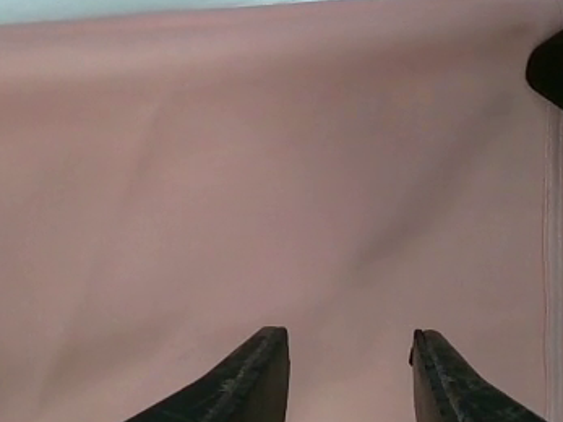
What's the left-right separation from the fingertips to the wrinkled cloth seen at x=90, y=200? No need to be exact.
That's 8 cm to the left.
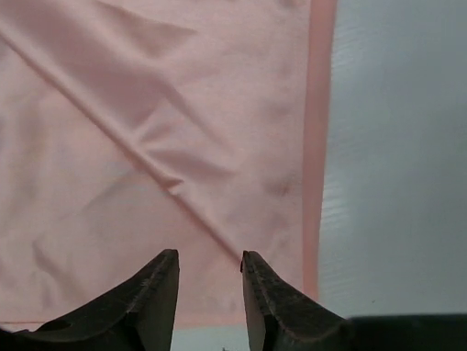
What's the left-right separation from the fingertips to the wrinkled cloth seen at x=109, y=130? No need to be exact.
That's 7 cm to the left.
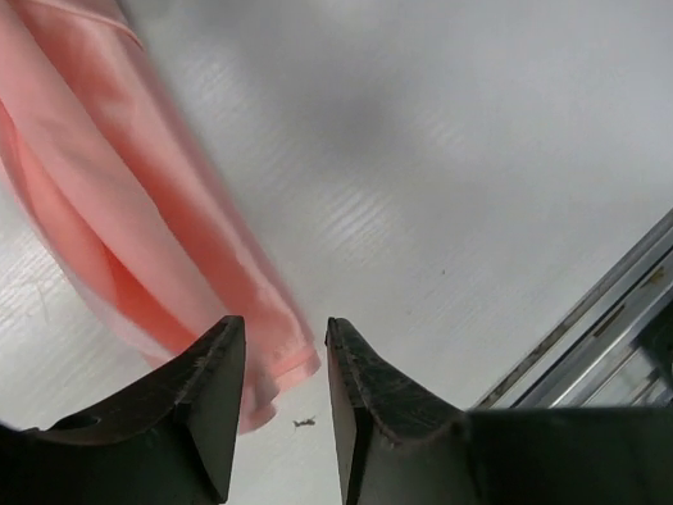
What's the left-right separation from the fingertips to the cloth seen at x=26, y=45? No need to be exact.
That's 11 cm to the left.
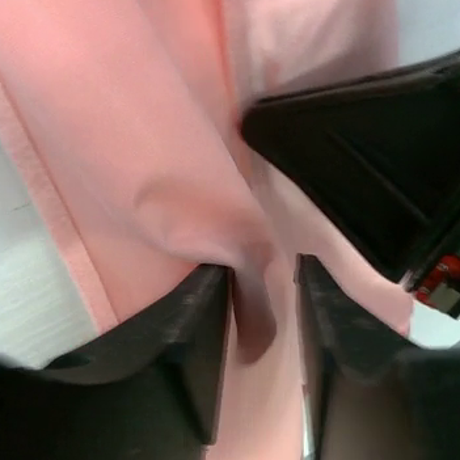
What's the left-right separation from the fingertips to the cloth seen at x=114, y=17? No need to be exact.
That's 4 cm to the left.
